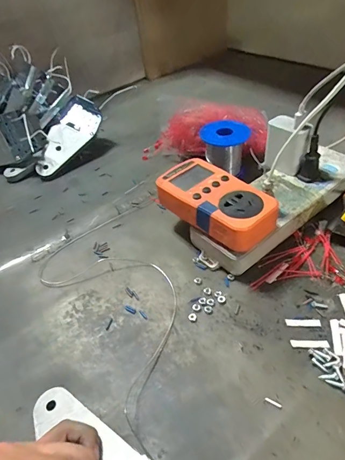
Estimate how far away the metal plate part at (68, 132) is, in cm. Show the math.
Endpoints: (94, 104), (36, 173)
True span ≈ 14.3 cm
Span in the image = sqrt((94 - 36)^2 + (173 - 104)^2) = 90 px
Focal length ≈ 340 px
Depth = focal length * true span / span in the image = 340 * 14.3 / 90 = 54.0 cm
